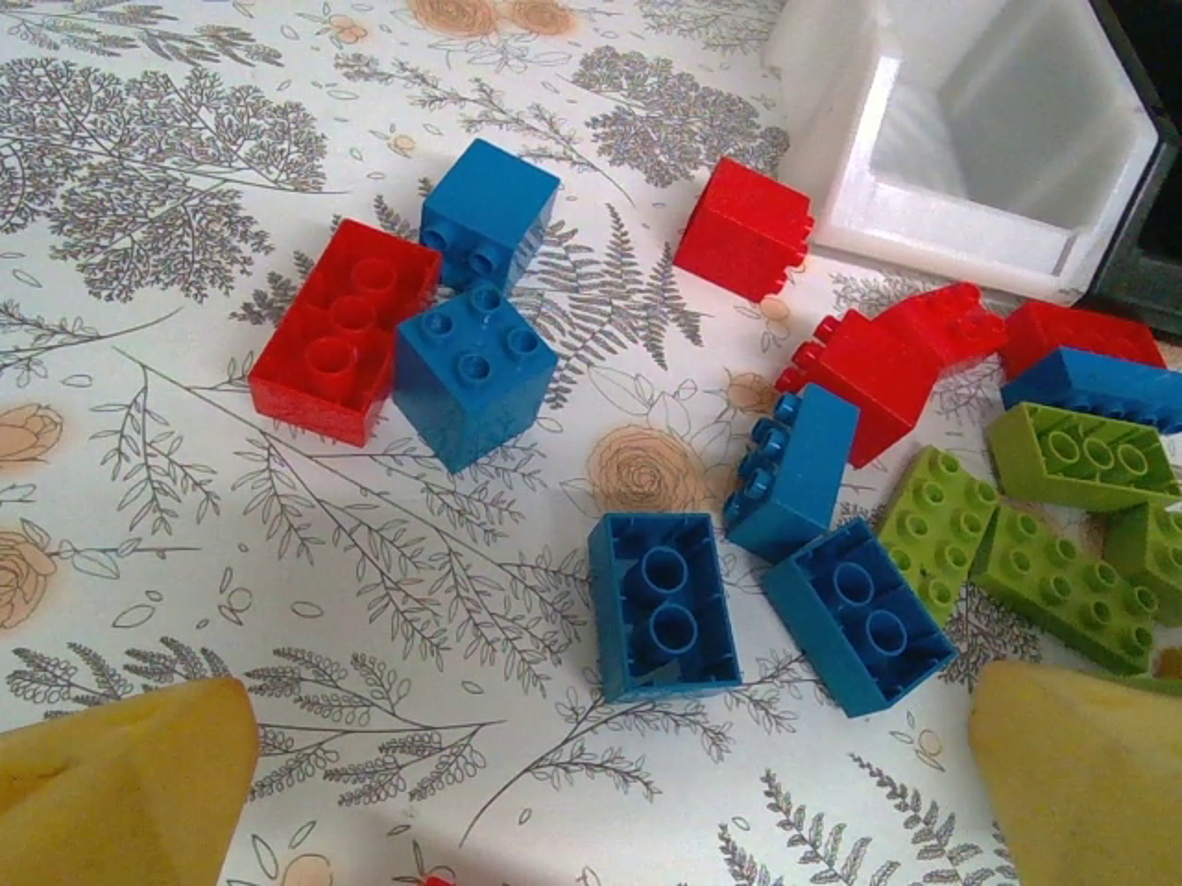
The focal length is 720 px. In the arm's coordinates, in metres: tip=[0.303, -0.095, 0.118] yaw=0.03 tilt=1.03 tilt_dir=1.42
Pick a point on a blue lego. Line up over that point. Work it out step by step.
Blue lego: pixel (486, 216)
Spot straight below the gripper: (491, 790)
Error right in the picture ~ -0.019 m
Error up in the picture ~ 0.159 m
Picture right, in the arm's axes = (cos(yaw), sin(yaw)) = (cos(0.03), sin(0.03)) = (1.000, 0.030)
Picture up, in the arm's axes = (-sin(yaw), cos(yaw)) = (-0.030, 1.000)
Move = error right * picture right + error up * picture up = -0.019 * (1.000, 0.030) + 0.159 * (-0.030, 1.000) = (-0.024, 0.158) m
New position = tip + move = (0.303, -0.095) + (-0.024, 0.158) = (0.279, 0.063) m
Distance to move = sqrt((-0.024)**2 + 0.158**2) = 0.160 m
Lined up before the move (within 0.02 m)? 0.160 >= 0.02, so no
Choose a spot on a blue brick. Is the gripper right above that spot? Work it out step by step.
Blue brick: pixel (846, 604)
Spot straight below the gripper: (491, 790)
Error right in the picture ~ 0.094 m
Error up in the picture ~ 0.048 m
Picture right, in the arm's axes = (cos(yaw), sin(yaw)) = (cos(0.03), sin(0.03)) = (1.000, 0.030)
Picture up, in the arm's axes = (-sin(yaw), cos(yaw)) = (-0.030, 1.000)
Move = error right * picture right + error up * picture up = 0.094 * (1.000, 0.030) + 0.048 * (-0.030, 1.000) = (0.093, 0.051) m
New position = tip + move = (0.303, -0.095) + (0.093, 0.051) = (0.396, -0.044) m
Distance to move = sqrt(0.093**2 + 0.051**2) = 0.106 m
Lined up (within 0.02 m)? 0.106 >= 0.02, so no
